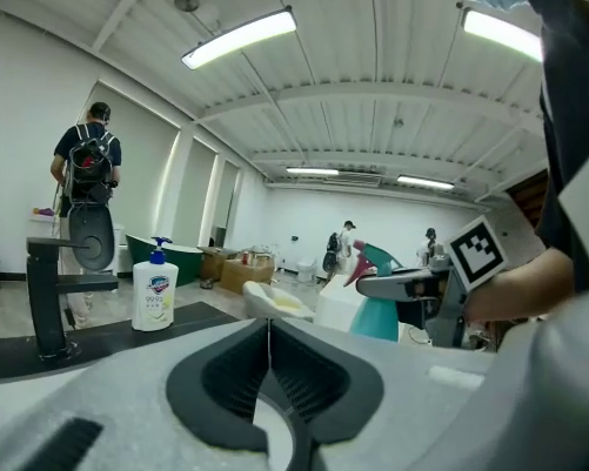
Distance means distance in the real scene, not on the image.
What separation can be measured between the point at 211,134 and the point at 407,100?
328.3cm

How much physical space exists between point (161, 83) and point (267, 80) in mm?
1532

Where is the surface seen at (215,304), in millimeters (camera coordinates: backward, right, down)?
(-2037, -983, 898)

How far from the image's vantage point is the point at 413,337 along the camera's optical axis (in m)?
2.001

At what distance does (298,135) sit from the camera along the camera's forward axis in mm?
3087

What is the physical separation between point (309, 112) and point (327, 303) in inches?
103.52

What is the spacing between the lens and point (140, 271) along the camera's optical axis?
255mm

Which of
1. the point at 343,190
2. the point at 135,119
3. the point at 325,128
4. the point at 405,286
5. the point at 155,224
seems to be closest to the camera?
the point at 405,286

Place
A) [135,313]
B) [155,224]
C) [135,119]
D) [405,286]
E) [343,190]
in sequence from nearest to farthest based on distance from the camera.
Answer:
[405,286] → [135,313] → [135,119] → [155,224] → [343,190]

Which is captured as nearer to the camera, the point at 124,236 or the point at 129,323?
the point at 129,323

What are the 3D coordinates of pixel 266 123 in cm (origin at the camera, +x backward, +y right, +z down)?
(-280.4, -45.6, -198.7)

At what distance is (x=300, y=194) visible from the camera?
489.8cm

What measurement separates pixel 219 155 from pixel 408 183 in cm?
441.6

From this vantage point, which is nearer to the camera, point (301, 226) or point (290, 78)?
point (290, 78)

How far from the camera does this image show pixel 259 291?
1.911 m

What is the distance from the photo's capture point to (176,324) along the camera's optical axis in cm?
33.0

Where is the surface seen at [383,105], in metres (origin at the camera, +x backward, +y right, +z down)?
(-1.965, 1.243, -1.715)

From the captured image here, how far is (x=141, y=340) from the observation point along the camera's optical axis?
0.237 m

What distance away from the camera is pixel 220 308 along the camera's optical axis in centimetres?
197.9

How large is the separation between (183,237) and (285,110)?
9.268 ft

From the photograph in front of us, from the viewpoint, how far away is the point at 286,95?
1.938 m

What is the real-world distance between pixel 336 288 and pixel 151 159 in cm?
313.6

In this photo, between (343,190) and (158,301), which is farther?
(343,190)
